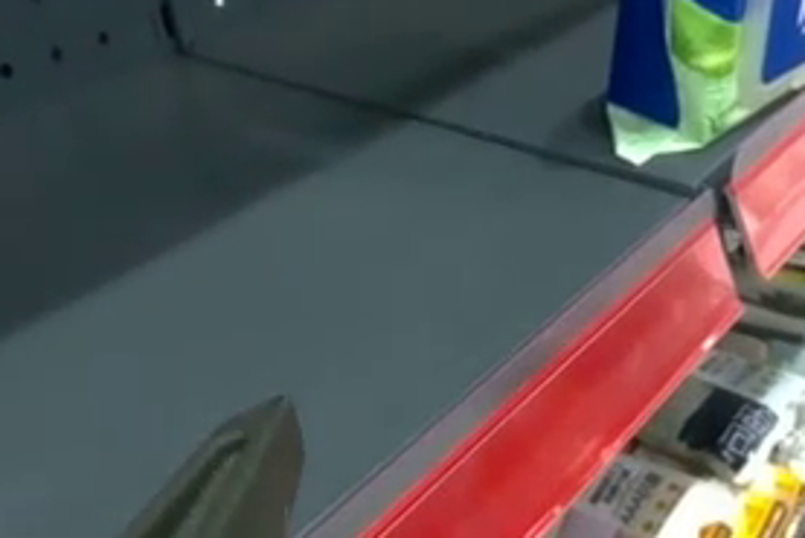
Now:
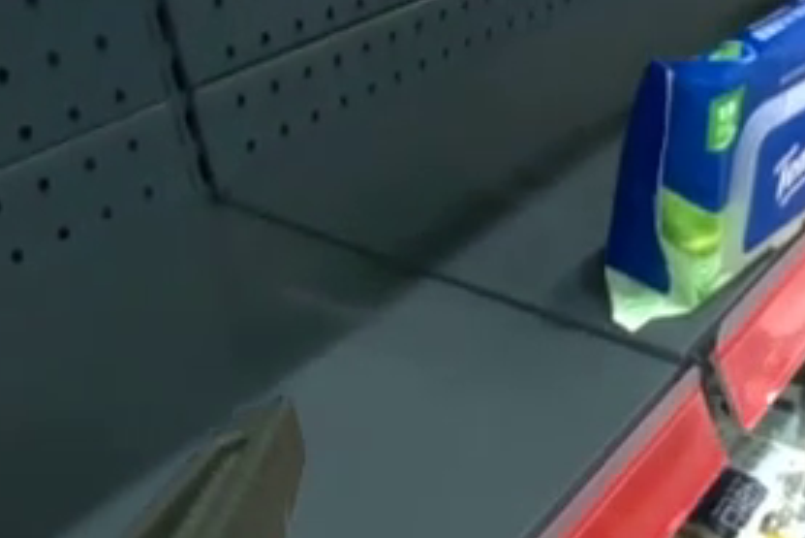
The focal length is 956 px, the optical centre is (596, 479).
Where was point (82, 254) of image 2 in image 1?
[31, 102]
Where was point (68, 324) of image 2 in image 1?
[9, 162]
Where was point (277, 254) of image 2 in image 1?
[246, 102]
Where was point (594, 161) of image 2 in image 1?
[594, 20]
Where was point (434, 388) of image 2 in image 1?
[415, 216]
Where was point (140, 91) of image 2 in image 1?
out of view
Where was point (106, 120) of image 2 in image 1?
out of view
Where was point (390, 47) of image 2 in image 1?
out of view
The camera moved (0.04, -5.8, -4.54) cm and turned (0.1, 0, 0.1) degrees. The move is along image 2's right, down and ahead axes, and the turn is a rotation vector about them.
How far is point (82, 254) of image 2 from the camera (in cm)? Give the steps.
Match in image 1: (31, 102)
Lens distortion: small
With the camera's turn undone = (31, 102) rotated by (-0.1, 0, -0.1) degrees = (31, 105)
Shift in y = 105 - 254 = -149 px
Pixels from centre = 105 - 479 = -374 px
Depth = (focal length * move down - pixels from centre * move ahead) / shift = (956 * (-5.8) - (-374) * (-4.54)) / (-149) = (-5544.8 - 1697.96) / (-149) = -7242.76 / (-149) = 48.6 cm
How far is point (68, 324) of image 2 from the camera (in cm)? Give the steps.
Match in image 1: (9, 162)
Lens distortion: small
With the camera's turn undone = (9, 162) rotated by (-0.1, 0, -0.1) degrees = (9, 165)
Shift in y = 165 - 324 = -159 px
Pixels from centre = 165 - 479 = -314 px
Depth = (focal length * move down - pixels from centre * move ahead) / shift = (956 * (-5.8) - (-314) * (-4.54)) / (-159) = (-5544.8 - 1425.56) / (-159) = -6970.36 / (-159) = 43.8 cm
